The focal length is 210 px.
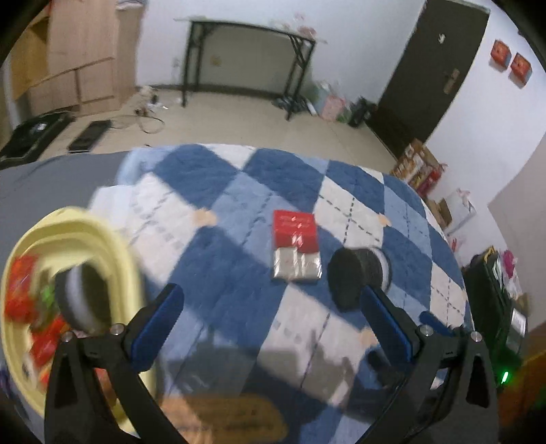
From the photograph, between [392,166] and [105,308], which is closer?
[105,308]

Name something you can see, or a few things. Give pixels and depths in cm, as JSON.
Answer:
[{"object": "pale yellow basket", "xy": [113, 253], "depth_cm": 17.0}]

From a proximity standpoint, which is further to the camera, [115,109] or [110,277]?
[115,109]

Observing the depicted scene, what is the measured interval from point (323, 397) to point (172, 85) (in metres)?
2.122

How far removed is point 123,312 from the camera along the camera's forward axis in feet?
0.480

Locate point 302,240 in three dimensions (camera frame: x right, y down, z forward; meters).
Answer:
(0.037, 0.020, 0.246)

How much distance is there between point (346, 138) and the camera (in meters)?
1.628

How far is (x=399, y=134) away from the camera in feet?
5.272

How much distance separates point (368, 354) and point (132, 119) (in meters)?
1.649

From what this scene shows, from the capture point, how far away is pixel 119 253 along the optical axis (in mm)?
169

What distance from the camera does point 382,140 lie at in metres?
1.837

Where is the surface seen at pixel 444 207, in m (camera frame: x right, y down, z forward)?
(1.145, -0.108, 1.046)

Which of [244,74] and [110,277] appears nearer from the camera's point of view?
[110,277]

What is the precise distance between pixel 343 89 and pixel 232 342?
7.388 ft

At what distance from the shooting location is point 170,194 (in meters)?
0.257

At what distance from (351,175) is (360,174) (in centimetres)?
2.6

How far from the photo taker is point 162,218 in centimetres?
23.9

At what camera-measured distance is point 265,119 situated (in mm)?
1439
